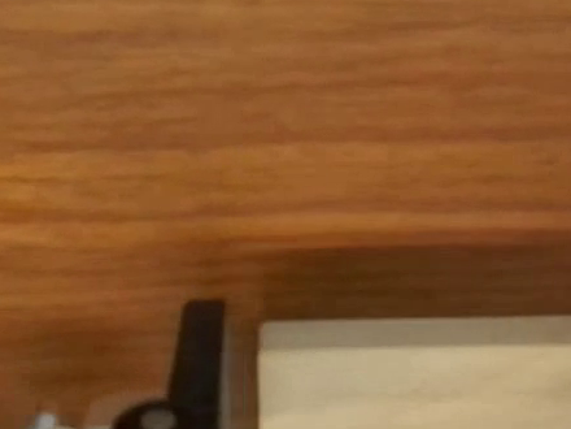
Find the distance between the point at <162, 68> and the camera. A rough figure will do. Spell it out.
seventeen centimetres
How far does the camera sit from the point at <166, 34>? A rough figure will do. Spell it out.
seventeen centimetres
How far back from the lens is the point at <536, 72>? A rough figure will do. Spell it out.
seventeen centimetres
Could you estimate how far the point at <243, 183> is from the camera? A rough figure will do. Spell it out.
seventeen centimetres
